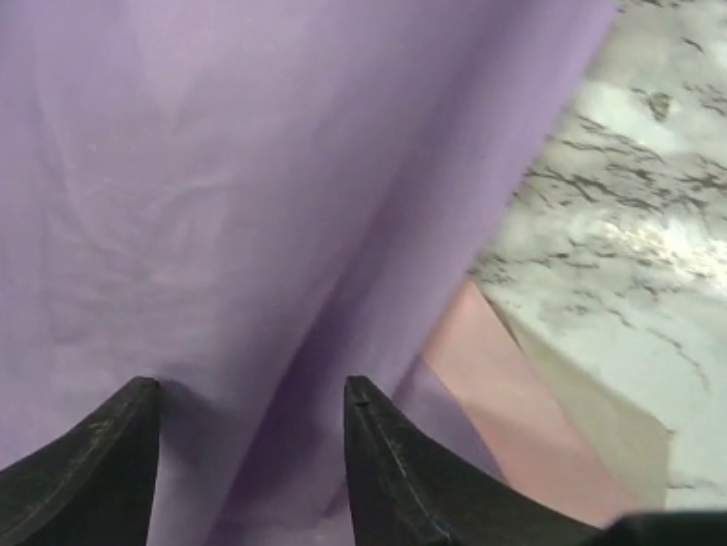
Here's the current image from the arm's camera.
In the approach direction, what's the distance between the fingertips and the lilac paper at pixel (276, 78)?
I'd say 0.03 m.
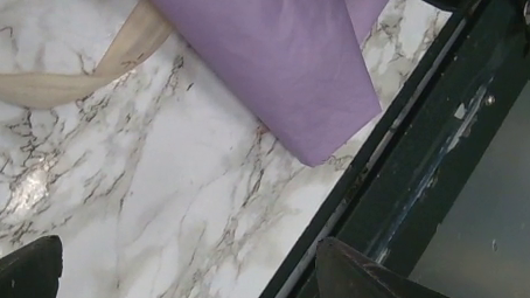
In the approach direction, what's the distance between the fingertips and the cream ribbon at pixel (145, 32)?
I'd say 0.15 m.
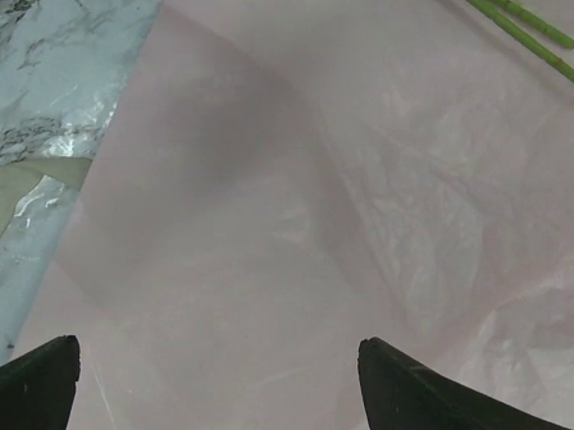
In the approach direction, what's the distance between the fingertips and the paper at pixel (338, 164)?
I'd say 0.16 m.
